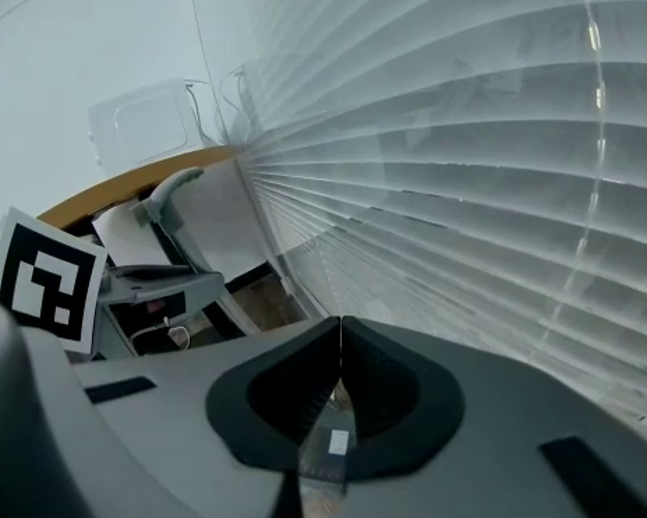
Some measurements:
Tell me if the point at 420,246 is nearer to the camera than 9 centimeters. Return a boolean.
false
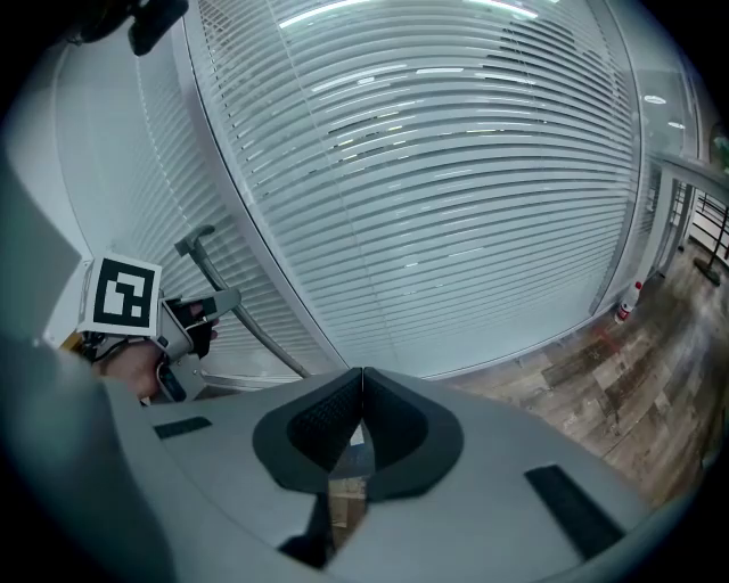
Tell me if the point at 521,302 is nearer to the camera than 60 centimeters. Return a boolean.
true
